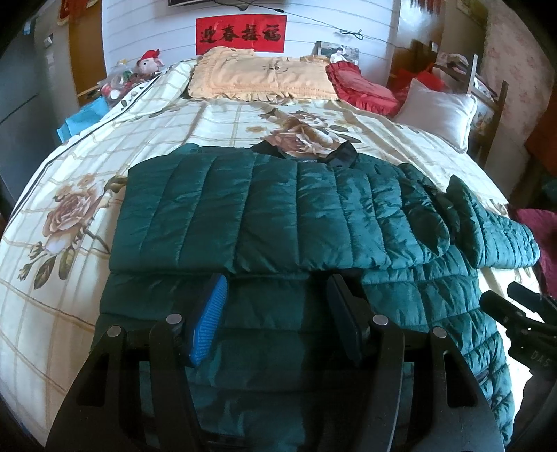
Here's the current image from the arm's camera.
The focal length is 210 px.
What's the camera's distance to the spot at (337, 309)?
A) 47 millimetres
B) 191 millimetres
C) 386 millimetres
D) 95 millimetres
D
camera to the spot at (103, 165) distance pls
A) 2725 millimetres
B) 1370 millimetres
C) 689 millimetres
D) 346 millimetres
D
The spot at (381, 156) or the spot at (175, 187): which one is nearer the camera?
A) the spot at (381, 156)
B) the spot at (175, 187)
B
For the spot at (325, 99) and the spot at (145, 142), whose distance to the camera is larger?
A) the spot at (145, 142)
B) the spot at (325, 99)
B
Need depth of the spot at (269, 376) from the camera.
A) 32 millimetres
B) 121 millimetres
C) 62 millimetres
B
Distance from the spot at (145, 142) to the spot at (103, 165)?
A) 114 millimetres
B) 28 millimetres
C) 56 millimetres
A
